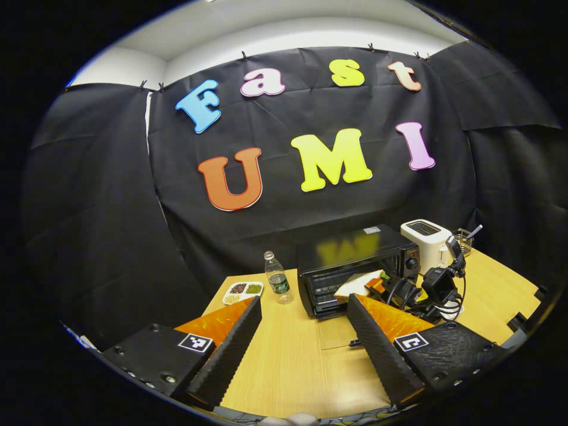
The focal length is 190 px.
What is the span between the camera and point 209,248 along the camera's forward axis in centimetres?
83.0

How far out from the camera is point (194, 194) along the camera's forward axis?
0.782 meters

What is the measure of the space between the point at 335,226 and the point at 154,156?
3.107 feet

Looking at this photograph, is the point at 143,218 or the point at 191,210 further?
the point at 191,210

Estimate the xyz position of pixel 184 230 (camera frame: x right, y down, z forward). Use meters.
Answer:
(-0.478, 0.090, 0.808)

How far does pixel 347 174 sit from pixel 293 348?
73.9 cm

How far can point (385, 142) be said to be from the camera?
2.340 feet

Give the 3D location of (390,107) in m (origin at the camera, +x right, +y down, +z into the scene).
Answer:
(0.490, -0.591, 0.669)

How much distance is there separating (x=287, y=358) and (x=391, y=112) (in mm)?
1125

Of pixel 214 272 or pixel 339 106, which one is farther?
pixel 214 272

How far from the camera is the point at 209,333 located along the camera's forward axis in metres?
0.081

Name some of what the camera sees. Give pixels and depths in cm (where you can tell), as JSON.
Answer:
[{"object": "table", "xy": [291, 367]}, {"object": "sandwich", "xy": [358, 285]}, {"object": "bottle", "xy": [277, 284], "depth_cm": 51.3}]

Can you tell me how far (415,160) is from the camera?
69.3 cm

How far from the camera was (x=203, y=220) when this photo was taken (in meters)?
0.800

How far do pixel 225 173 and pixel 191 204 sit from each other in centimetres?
22.5

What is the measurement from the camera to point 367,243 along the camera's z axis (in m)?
0.452

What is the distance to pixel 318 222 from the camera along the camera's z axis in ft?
2.551
